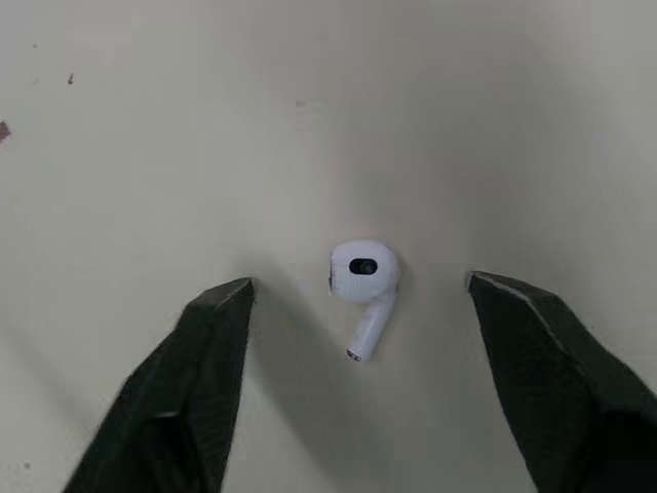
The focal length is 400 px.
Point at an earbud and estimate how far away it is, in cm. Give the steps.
Position in the image: (363, 264)
Endpoints: (360, 361), (366, 240)
Span in the image = √((366 − 360)² + (361 − 240)²) = 121 px
True span ≈ 3.1 cm
Depth = focal length × true span / span in the image = 400 × 3.1 / 121 = 10.2 cm
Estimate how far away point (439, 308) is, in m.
0.104
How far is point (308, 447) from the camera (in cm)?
11.0
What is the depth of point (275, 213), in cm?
10.2
